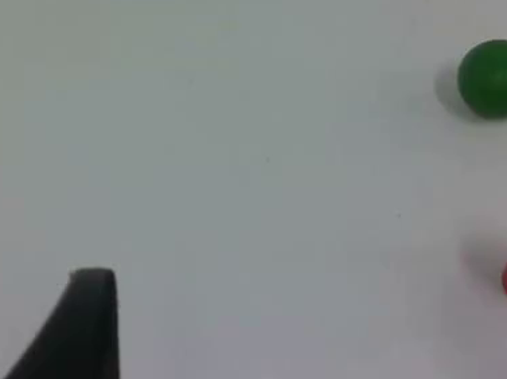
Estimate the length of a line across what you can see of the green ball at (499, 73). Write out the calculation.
Actual size ~ 4.3 cm
Opposite edges: (499, 40), (499, 117)
Apparent size = 117 - 40 = 77 px
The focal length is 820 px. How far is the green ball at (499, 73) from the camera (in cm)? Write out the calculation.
Depth = focal length * actual size / apparent size = 820 * 4.3 / 77 = 45.8 cm
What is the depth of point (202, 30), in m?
0.546
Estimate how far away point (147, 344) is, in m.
0.412
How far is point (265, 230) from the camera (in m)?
0.447
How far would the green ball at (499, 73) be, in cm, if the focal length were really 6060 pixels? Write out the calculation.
Depth = focal length * actual size / apparent size = 6060 * 4.3 / 77 = 338.4 cm
